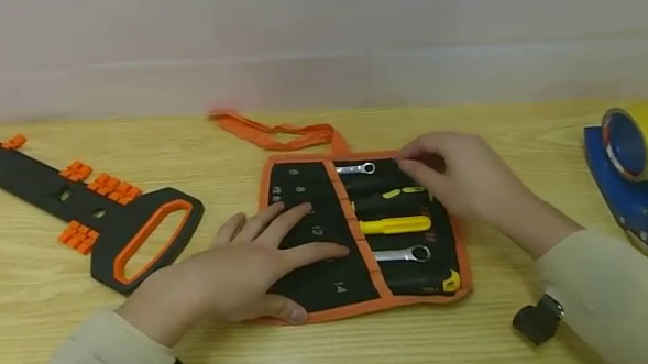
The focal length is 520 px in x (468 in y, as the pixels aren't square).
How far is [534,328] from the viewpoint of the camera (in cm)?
46.1

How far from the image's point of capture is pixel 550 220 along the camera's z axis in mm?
443

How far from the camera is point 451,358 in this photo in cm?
48.3

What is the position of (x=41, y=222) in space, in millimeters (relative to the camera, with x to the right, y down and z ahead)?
(-311, 50, 572)

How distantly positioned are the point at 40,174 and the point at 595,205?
62.1 centimetres

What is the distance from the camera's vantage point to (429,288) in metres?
0.496

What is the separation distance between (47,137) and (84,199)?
0.412ft

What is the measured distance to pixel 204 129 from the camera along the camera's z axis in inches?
24.92

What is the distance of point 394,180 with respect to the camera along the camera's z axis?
1.865ft

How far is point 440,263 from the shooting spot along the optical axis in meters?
0.526

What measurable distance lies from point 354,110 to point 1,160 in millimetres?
429

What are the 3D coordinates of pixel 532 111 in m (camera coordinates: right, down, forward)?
(0.246, -0.092, 0.623)

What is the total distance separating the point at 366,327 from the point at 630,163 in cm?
33.7

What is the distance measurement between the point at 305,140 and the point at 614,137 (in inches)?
13.27

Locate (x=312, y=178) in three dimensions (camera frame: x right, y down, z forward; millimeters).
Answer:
(-14, -4, 582)

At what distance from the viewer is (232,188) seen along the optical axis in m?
0.596

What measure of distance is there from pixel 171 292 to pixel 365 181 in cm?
25.6

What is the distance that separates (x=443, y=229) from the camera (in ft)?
1.796
